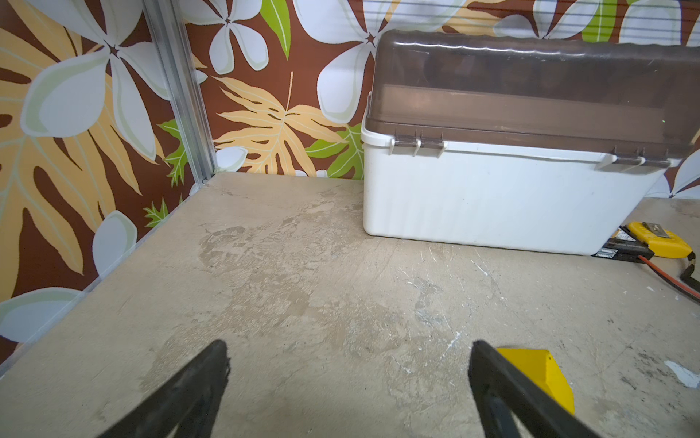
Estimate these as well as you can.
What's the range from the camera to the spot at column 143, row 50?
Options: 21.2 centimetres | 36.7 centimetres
36.7 centimetres
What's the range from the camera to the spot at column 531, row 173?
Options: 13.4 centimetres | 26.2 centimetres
26.2 centimetres
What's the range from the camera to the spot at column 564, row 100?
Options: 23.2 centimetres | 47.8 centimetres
23.2 centimetres
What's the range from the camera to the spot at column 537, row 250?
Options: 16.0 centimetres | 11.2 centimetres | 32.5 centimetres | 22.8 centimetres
32.5 centimetres
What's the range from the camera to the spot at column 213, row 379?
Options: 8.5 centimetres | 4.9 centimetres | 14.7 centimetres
8.5 centimetres
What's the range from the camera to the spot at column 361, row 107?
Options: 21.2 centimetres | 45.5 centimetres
45.5 centimetres
